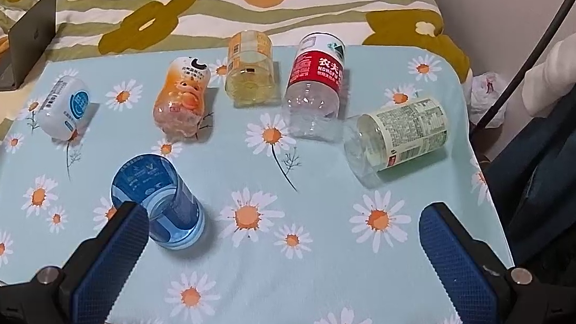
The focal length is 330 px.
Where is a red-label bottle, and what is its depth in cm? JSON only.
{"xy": [318, 85], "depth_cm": 35.2}
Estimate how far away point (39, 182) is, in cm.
34.7
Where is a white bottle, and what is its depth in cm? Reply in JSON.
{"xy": [65, 106], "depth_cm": 36.3}
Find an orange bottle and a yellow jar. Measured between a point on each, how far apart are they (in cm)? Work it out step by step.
Orange bottle: at (183, 98), depth ≈ 35.2 cm
Yellow jar: at (249, 66), depth ≈ 37.4 cm
Gap across the image ≈ 8.2 cm
Depth gap = 37.4 − 35.2 = 2.2 cm
Straight-line distance = √(gap across the image² + depth gap²) = √(8.2² + 2.2²) = 8.5 cm
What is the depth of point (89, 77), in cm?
46.5
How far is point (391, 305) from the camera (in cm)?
25.6
